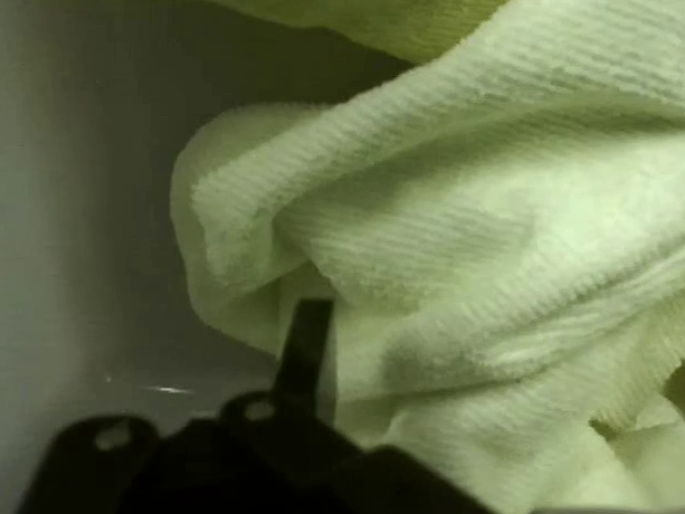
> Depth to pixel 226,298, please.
Approximately 20.4cm.
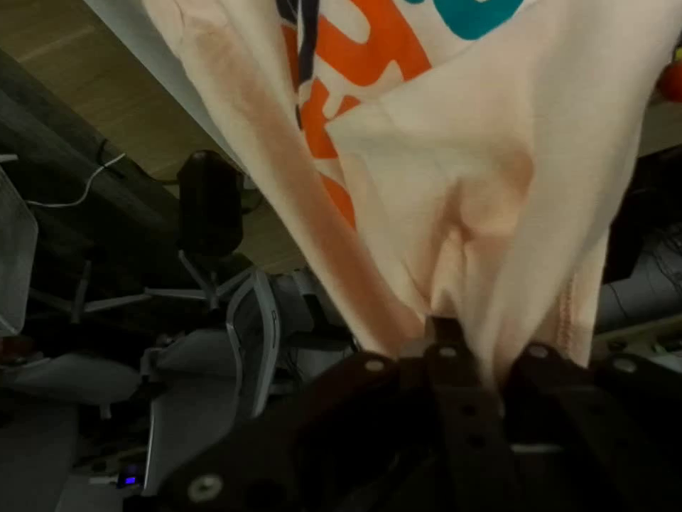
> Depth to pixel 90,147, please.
Approximately 192.6cm.
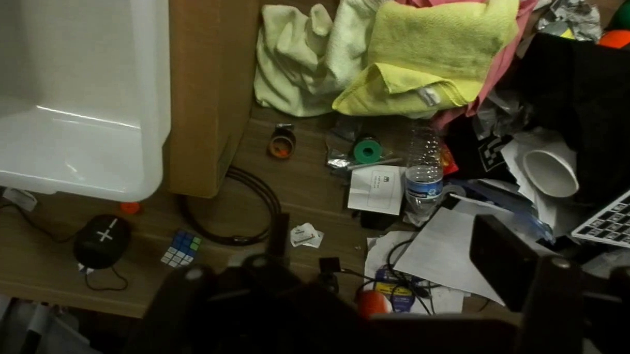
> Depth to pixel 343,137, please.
Approximately 69.0cm.
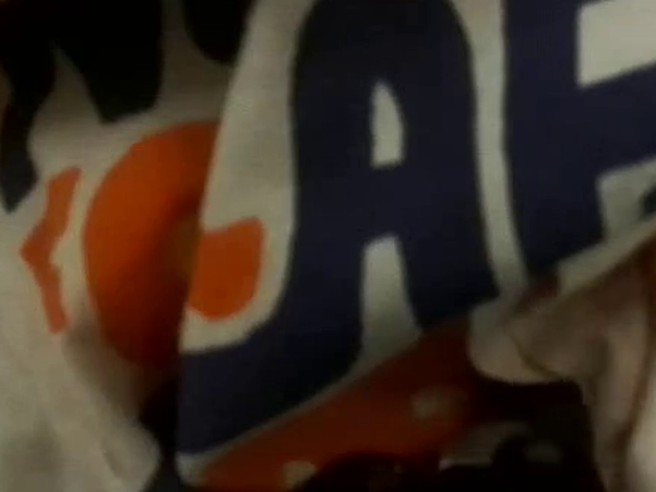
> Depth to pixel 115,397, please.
Approximately 15.3cm.
